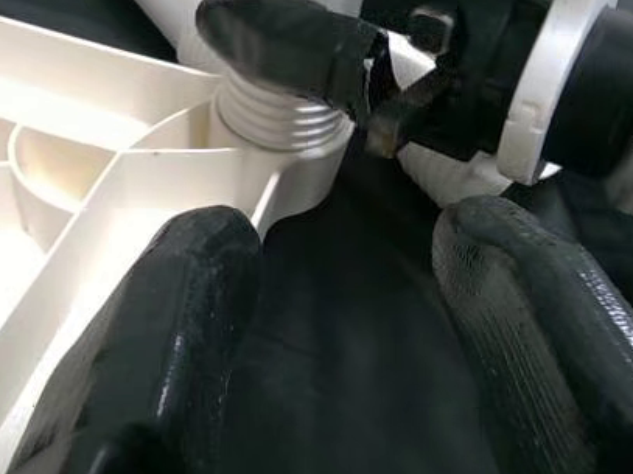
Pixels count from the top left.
[INFO] greater camera distance (point (358, 331), point (618, 81)): point (358, 331)
[INFO] farther from camera (point (286, 274) vs point (100, 243)): point (286, 274)
[INFO] depth to point (333, 442): 20.5 cm
[INFO] point (599, 163) distance from viewpoint: 17.5 cm
[INFO] camera depth of point (101, 76): 24.7 cm
[INFO] point (101, 76) → point (286, 274) length: 10.8 cm
[INFO] estimated 3D distance, point (333, 442) to point (618, 81): 13.3 cm
